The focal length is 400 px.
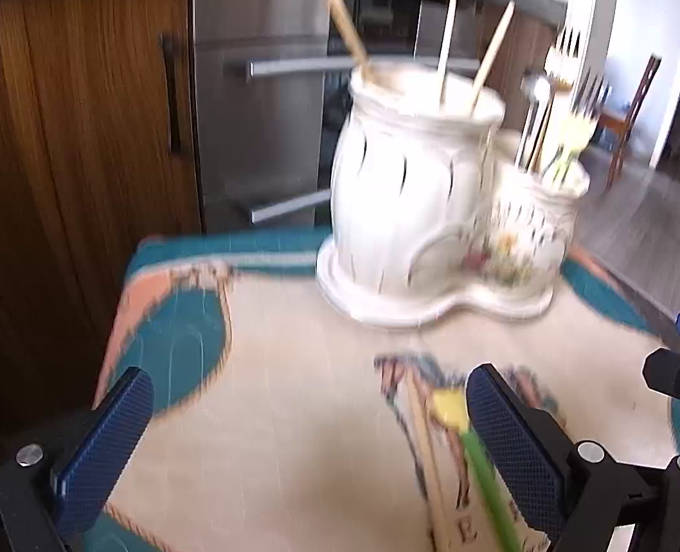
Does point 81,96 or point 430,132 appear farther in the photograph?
point 81,96

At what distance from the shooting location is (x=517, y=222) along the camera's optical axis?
0.700 feet

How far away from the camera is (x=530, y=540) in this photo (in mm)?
156

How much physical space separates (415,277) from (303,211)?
410 mm

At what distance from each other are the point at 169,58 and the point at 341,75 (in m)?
0.268

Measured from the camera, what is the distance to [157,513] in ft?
0.488

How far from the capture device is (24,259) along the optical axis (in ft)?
1.211

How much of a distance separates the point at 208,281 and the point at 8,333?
0.387 meters

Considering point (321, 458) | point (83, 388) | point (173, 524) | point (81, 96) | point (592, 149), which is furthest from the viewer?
point (592, 149)

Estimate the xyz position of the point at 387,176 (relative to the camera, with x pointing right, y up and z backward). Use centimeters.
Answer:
(2.3, 4.7, -18.5)

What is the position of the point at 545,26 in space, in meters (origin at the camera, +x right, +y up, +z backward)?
(0.581, 0.668, -0.814)

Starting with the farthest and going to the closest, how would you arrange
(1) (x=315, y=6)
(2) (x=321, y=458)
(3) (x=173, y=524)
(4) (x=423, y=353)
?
(1) (x=315, y=6) → (4) (x=423, y=353) → (2) (x=321, y=458) → (3) (x=173, y=524)

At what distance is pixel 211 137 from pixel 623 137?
90.88 inches

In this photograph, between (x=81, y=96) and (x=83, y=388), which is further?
(x=83, y=388)

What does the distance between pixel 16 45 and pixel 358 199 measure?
0.373 m

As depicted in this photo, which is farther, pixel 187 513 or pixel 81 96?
pixel 81 96

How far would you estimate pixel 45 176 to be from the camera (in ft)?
1.114

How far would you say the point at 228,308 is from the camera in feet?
0.829

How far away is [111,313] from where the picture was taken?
1.649 ft

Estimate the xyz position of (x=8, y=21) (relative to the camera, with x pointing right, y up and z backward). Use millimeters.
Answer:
(-312, 245, -215)

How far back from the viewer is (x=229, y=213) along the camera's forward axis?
21.65 inches

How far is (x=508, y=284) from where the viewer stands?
0.798 ft

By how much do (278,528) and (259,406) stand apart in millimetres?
70
